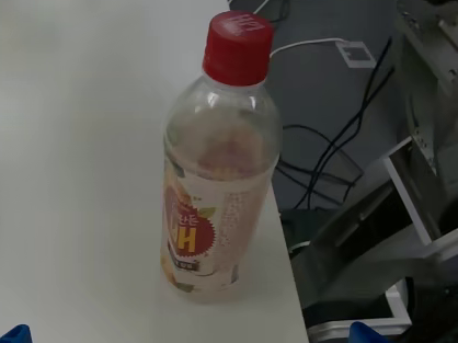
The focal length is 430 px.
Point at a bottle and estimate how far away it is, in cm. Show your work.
Location: (219, 179)
Edges: (165, 152), (279, 155)
Apparent size = √((279 - 165)² + (155 - 152)²) = 114 px
Real size ≈ 6.4 cm
Depth = focal length × real size / apparent size = 430 × 6.4 / 114 = 24.1 cm
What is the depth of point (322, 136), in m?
1.631
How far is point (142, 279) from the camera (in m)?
0.352
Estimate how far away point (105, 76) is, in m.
0.522
